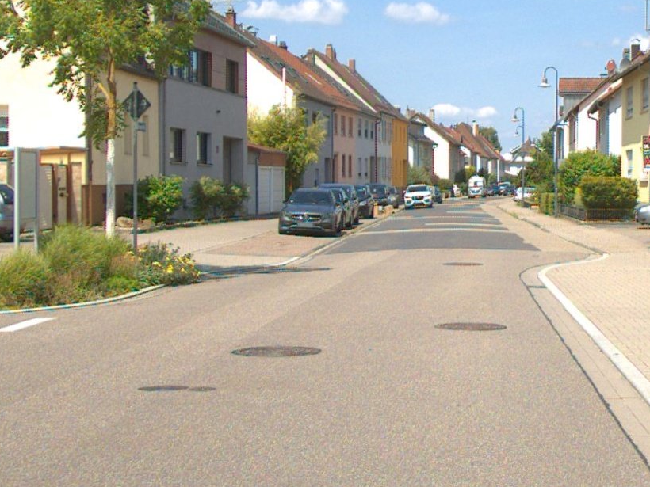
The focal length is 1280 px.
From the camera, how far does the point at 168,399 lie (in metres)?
9.49

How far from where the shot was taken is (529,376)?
10.5 m

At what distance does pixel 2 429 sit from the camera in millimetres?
8662

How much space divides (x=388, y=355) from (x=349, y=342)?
1067mm

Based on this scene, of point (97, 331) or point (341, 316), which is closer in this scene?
point (97, 331)

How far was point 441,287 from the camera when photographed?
65.9ft

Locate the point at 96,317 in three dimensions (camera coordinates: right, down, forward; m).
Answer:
(-2.74, 0.85, 16.06)

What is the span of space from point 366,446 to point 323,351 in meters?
4.22

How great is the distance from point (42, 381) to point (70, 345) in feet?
7.56

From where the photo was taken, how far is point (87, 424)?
8618 millimetres

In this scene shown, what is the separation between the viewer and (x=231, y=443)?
25.9 feet

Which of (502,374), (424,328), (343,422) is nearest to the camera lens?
(343,422)

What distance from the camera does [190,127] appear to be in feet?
175

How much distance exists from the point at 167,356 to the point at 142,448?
4098 mm

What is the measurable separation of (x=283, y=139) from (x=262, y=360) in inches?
2403

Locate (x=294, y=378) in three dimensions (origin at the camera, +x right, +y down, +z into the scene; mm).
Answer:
(-234, 1030, 10416)

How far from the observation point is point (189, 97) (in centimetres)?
5325

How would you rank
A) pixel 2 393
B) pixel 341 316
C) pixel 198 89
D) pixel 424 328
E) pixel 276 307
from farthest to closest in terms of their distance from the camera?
1. pixel 198 89
2. pixel 276 307
3. pixel 341 316
4. pixel 424 328
5. pixel 2 393

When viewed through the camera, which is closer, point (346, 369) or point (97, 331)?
point (346, 369)

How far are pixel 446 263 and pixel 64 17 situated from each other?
953cm

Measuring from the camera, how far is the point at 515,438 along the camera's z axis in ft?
26.1

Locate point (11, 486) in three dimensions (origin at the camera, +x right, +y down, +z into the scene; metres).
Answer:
(-1.62, 1.21, 7.03)
